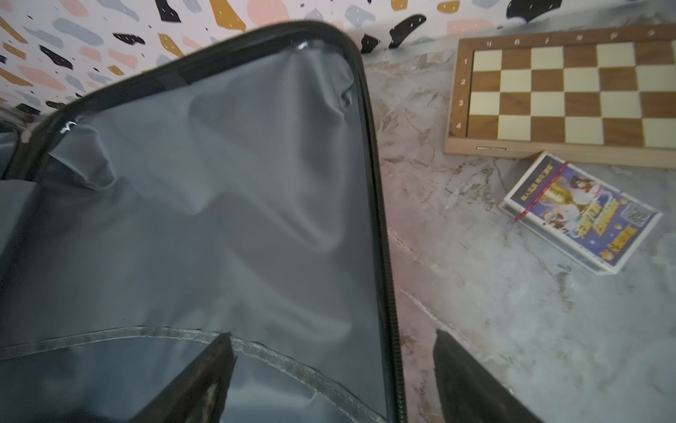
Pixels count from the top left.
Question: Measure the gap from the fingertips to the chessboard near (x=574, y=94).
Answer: Around 11.4 inches.

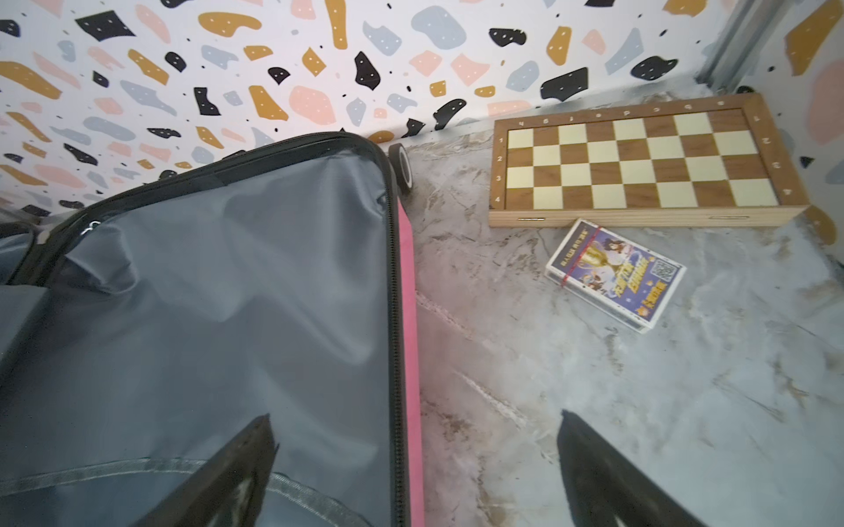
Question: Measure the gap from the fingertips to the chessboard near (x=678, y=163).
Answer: Around 12.5 inches.

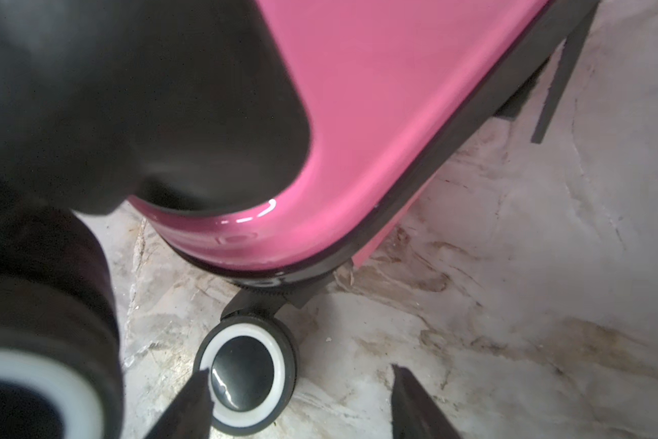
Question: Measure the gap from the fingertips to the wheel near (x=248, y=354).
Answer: Around 3.3 inches.

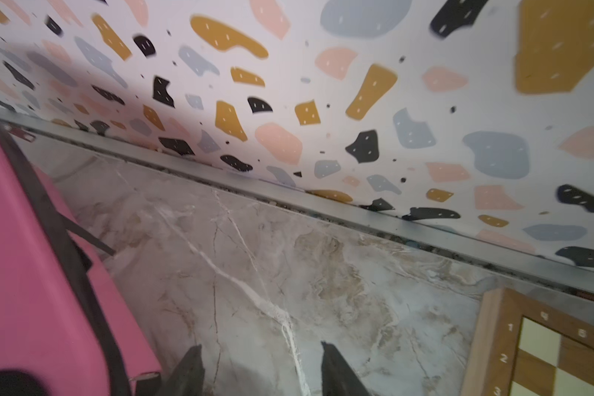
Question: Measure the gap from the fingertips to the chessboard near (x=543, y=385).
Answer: Around 9.9 inches.

